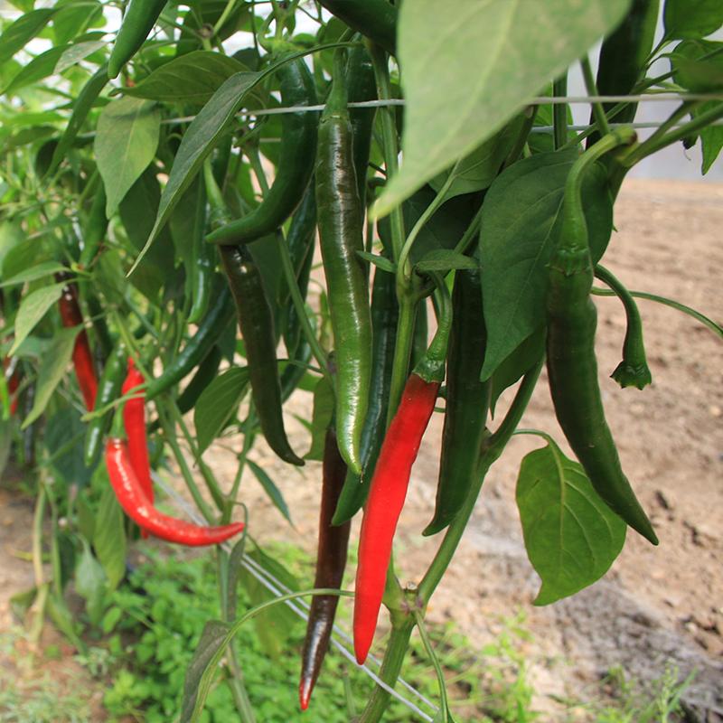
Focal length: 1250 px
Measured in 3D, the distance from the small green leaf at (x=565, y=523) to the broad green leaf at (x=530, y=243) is 20.9 centimetres.
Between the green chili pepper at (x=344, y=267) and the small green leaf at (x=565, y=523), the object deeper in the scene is the small green leaf.
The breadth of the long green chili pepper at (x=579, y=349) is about 1.9 centimetres.
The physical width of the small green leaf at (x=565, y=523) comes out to 4.9 centimetres.
